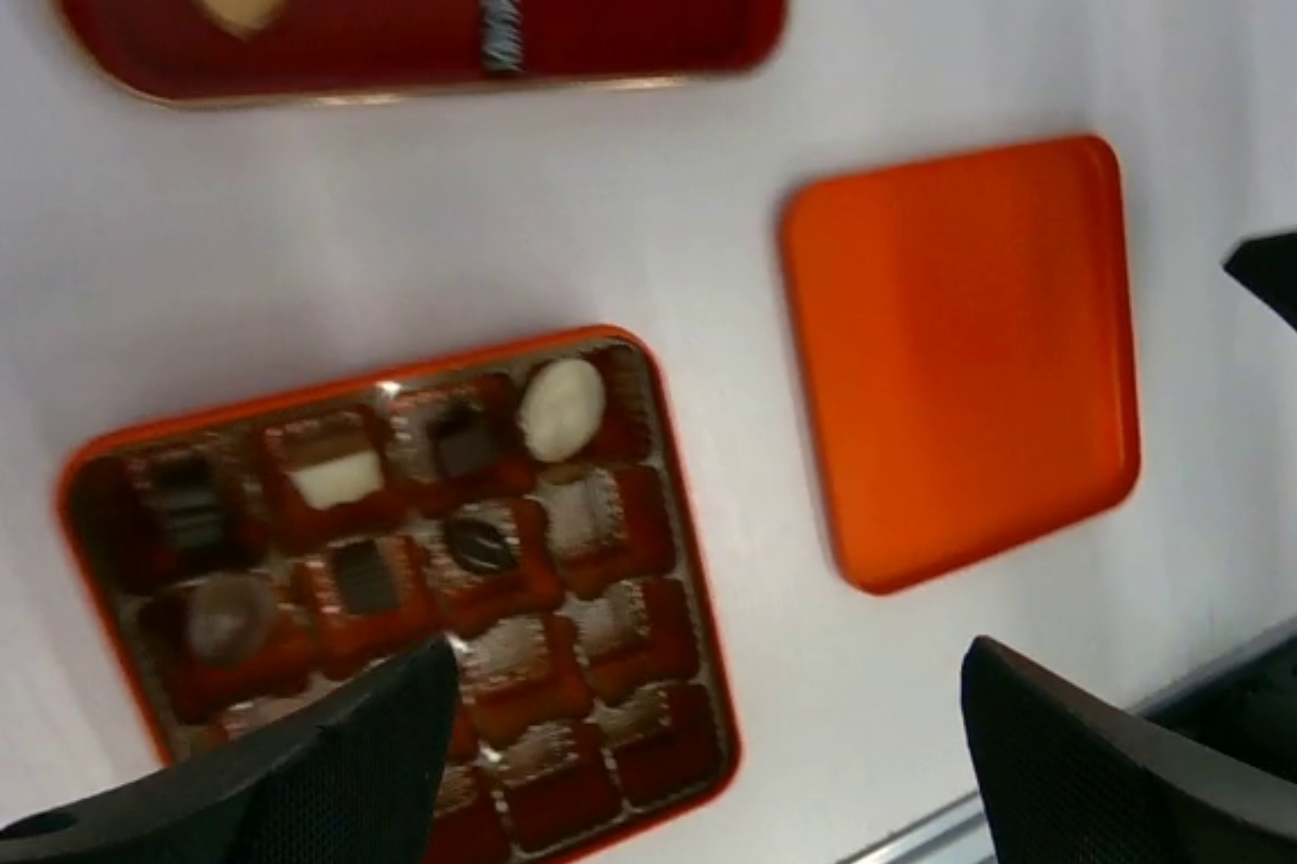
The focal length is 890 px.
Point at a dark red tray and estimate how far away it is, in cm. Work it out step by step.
Position in the image: (341, 46)
Edges: (85, 52), (772, 52)
Size in the image = 772 − 85 = 687 px
True size ≈ 22.5 cm
Depth = focal length × true size ÷ size in the image = 890 × 22.5 ÷ 687 = 29.1 cm
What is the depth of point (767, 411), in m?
0.385
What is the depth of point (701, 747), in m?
0.357
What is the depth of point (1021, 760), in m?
0.120
